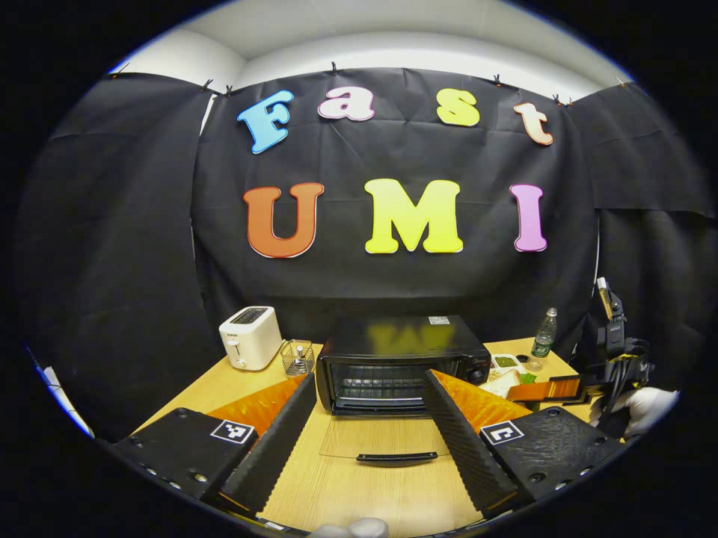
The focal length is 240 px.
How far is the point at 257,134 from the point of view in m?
0.764

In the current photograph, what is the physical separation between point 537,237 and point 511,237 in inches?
4.85

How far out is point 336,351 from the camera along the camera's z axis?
410 mm

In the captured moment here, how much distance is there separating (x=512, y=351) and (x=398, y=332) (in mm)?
443

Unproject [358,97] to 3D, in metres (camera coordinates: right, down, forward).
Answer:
(-0.017, -0.777, 0.716)

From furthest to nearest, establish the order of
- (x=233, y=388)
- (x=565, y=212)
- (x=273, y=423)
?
(x=565, y=212)
(x=233, y=388)
(x=273, y=423)

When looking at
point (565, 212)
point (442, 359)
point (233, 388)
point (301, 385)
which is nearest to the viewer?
point (301, 385)

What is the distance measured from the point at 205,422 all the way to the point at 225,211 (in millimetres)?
936

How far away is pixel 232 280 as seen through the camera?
844mm

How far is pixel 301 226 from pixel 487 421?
0.811 m

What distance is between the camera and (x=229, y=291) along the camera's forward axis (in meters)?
0.867

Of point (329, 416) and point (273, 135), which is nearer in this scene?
point (329, 416)

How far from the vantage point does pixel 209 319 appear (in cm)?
86.8

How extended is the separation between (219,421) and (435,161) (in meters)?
0.918

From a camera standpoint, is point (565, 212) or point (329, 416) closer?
point (329, 416)

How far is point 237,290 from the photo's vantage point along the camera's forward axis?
851 mm

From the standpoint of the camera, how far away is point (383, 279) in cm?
79.2

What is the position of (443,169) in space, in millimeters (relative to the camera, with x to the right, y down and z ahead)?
(299, -409, 753)

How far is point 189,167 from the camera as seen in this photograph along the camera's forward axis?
2.375ft

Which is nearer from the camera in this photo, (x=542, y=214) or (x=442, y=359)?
(x=442, y=359)

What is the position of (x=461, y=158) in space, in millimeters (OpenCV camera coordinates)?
(372, -469, 738)

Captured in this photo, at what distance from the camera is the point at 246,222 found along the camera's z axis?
0.815 meters

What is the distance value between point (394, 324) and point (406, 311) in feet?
0.896
